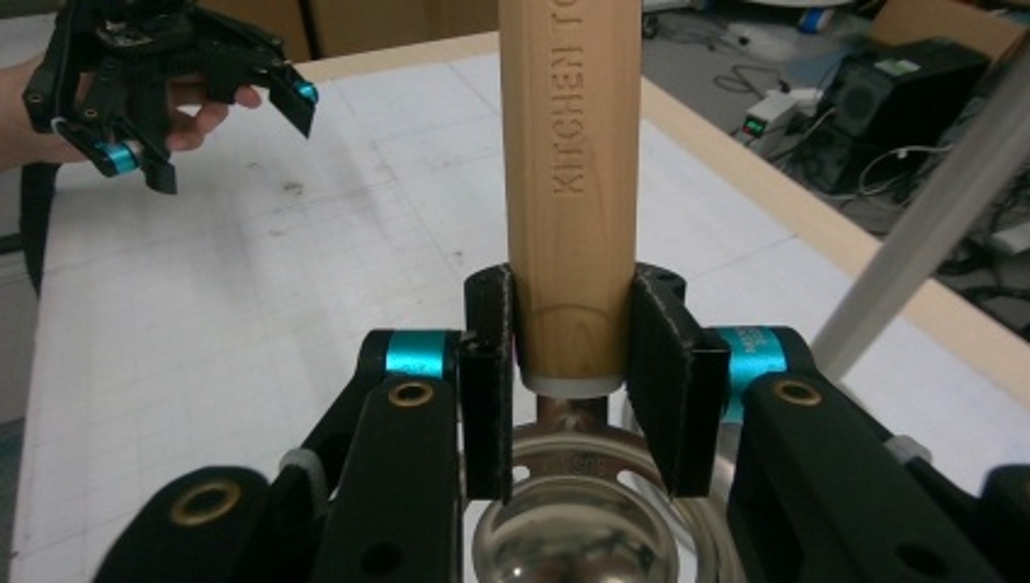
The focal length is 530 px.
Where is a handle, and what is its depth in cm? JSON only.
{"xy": [569, 40], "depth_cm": 8.7}
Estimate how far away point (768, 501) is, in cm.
6.4
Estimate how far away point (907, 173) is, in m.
1.460
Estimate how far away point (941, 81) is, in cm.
132.6
